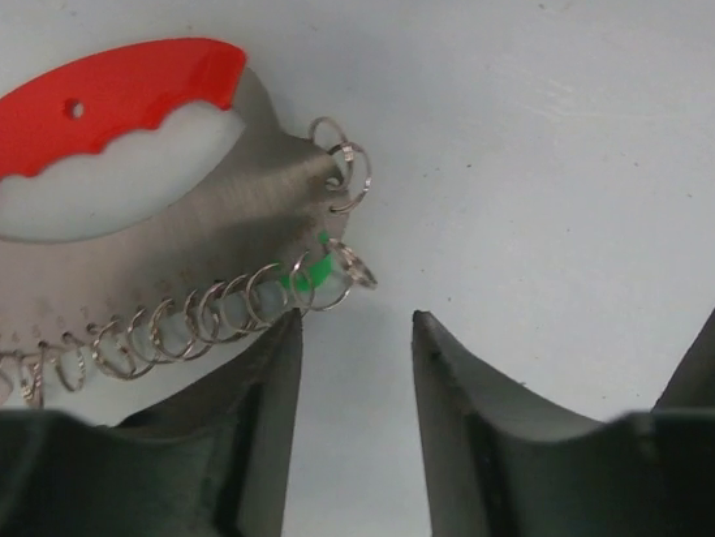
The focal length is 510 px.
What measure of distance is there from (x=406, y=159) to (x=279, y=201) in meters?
0.04

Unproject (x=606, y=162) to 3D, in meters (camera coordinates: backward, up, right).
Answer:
(-0.166, 0.035, 0.082)

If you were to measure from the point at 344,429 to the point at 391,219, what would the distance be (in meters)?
0.08

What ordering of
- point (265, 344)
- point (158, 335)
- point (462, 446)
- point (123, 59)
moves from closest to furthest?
point (462, 446), point (265, 344), point (123, 59), point (158, 335)

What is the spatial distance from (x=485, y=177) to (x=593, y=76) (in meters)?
0.05

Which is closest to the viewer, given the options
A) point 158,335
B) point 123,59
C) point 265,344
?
point 265,344

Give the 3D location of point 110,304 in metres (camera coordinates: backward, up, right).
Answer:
(-0.184, -0.013, -0.090)

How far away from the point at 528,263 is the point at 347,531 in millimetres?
125

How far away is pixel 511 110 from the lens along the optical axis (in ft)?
0.54

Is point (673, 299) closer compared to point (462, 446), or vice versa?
point (462, 446)

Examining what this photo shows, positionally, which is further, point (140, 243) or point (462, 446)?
point (140, 243)

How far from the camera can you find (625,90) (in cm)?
16.1

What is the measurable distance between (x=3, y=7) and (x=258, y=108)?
90 millimetres

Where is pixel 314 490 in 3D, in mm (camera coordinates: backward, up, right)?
(-196, -86, -17)

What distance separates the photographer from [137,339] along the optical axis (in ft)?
0.61

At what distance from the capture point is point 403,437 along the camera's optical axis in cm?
19.0

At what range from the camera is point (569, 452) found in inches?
1.70

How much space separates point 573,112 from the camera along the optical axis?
16.3cm

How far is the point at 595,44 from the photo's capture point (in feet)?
0.52

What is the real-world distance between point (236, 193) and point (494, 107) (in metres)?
0.09

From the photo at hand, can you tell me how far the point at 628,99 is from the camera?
161mm

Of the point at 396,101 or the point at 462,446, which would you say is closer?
the point at 462,446

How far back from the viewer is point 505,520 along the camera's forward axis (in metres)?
0.06
